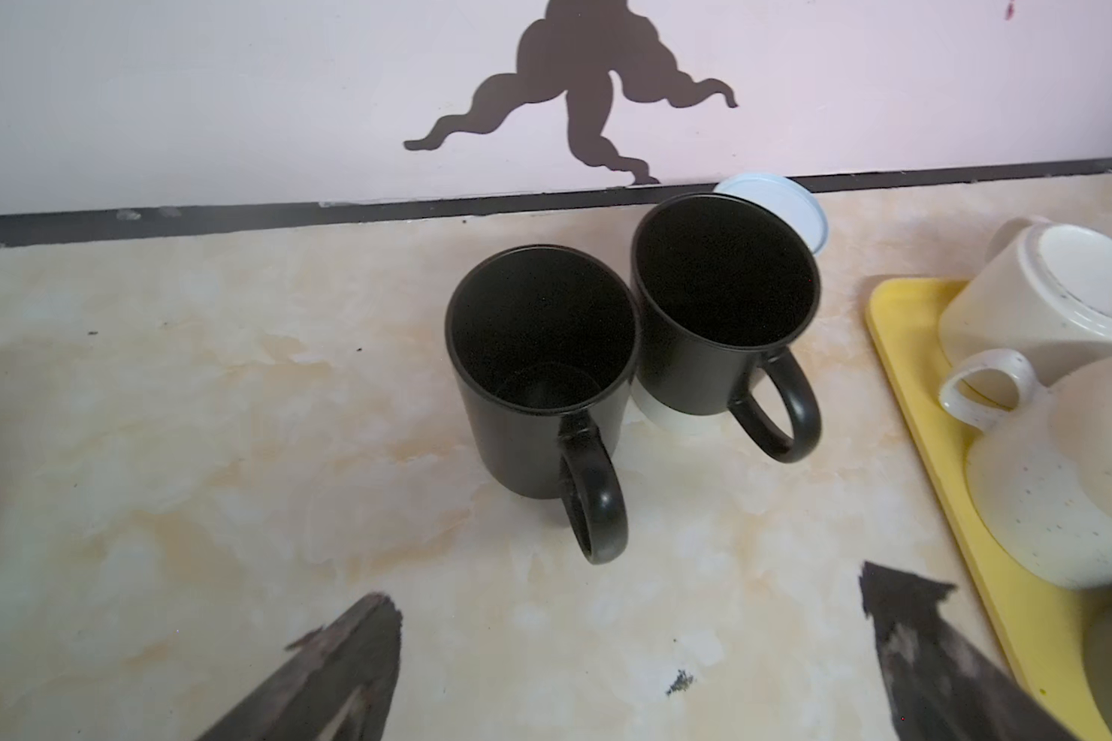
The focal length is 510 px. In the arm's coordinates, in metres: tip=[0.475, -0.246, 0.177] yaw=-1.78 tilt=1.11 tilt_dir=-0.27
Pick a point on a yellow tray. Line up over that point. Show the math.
Yellow tray: at (1041, 614)
Where the gripper would land: (587, 693)
Error right in the image ≈ 0.233 m
Error up in the image ≈ 0.029 m
Image right, in the arm's axes = (cos(yaw), sin(yaw)) = (cos(-1.78), sin(-1.78)) = (-0.208, -0.978)
Image up, in the arm's axes = (-sin(yaw), cos(yaw)) = (0.978, -0.208)
Move = error right × image right + error up × image up = 0.233 × (-0.208, -0.978) + 0.029 × (0.978, -0.208) = (-0.020, -0.234) m
Goal = tip + move = (0.475, -0.246) + (-0.020, -0.234) = (0.455, -0.480) m
Distance to move = √((-0.020)² + (-0.234)²) = 0.235 m
Lined up to begin with (within 0.02 m)? 0.235 ≥ 0.02, so no
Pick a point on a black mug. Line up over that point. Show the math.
Black mug: at (541, 323)
Where the gripper would land: (587, 693)
Error right in the image ≈ -0.033 m
Error up in the image ≈ 0.148 m
Image right, in the arm's axes = (cos(yaw), sin(yaw)) = (cos(-1.78), sin(-1.78)) = (-0.208, -0.978)
Image up, in the arm's axes = (-sin(yaw), cos(yaw)) = (0.978, -0.208)
Move = error right × image right + error up × image up = -0.033 × (-0.208, -0.978) + 0.148 × (0.978, -0.208) = (0.152, 0.001) m
Goal = tip + move = (0.475, -0.246) + (0.152, 0.001) = (0.627, -0.245) m
Distance to move = √(0.152² + 0.001²) = 0.152 m
Lined up to begin with (within 0.02 m)? 0.152 ≥ 0.02, so no
